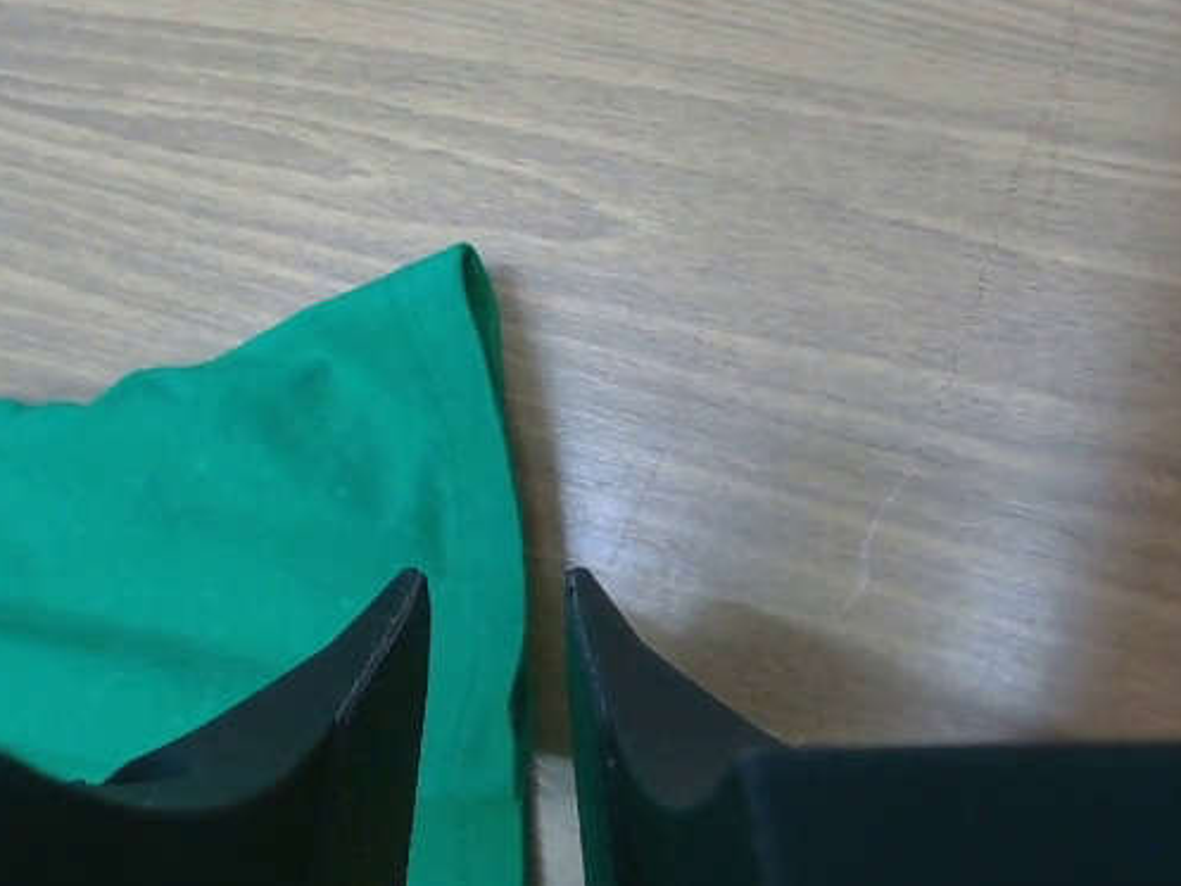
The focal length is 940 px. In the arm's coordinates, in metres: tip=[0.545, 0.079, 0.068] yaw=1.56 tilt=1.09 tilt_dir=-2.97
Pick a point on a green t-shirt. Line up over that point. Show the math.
Green t-shirt: pixel (55, 583)
Spot straight below the gripper: (579, 603)
Gap right in the picture ≈ -0.131 m
Gap up in the picture ≈ 0.008 m
Picture right, in the arm's axes = (cos(yaw), sin(yaw)) = (cos(1.56), sin(1.56)) = (0.011, 1.000)
Picture up, in the arm's axes = (-sin(yaw), cos(yaw)) = (-1.000, 0.011)
Move = gap right × picture right + gap up × picture up = -0.131 × (0.011, 1.000) + 0.008 × (-1.000, 0.011) = (-0.009, -0.131) m
Goal = tip + move = (0.545, 0.079) + (-0.009, -0.131) = (0.536, -0.052) m
Distance to move = √((-0.009)² + (-0.131)²) = 0.131 m
Lined up already (within 0.02 m)? 0.131 ≥ 0.02, so no
